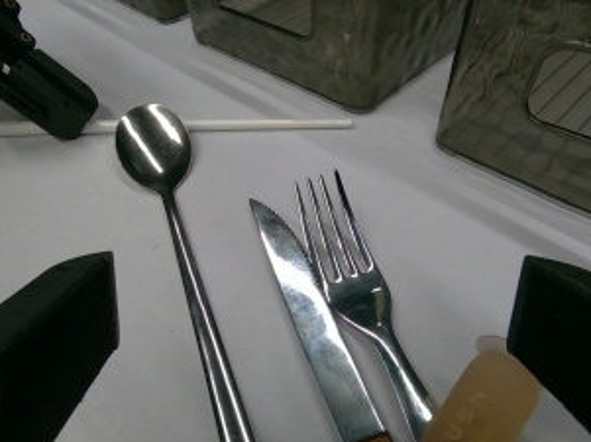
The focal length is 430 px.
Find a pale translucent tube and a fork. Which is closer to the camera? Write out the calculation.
Pale translucent tube: pixel (0, 128), depth ≈ 24.4 cm
Fork: pixel (354, 285), depth ≈ 15.7 cm
Compare the depths: 15.7 < 24.4
Closer to the camera: fork
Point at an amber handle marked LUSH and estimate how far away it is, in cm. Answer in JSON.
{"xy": [482, 417], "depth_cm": 10.4}
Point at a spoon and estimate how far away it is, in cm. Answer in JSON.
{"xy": [152, 132], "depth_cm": 20.8}
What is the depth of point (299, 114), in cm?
23.2
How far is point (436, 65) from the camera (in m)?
0.253
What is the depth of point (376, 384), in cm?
13.4
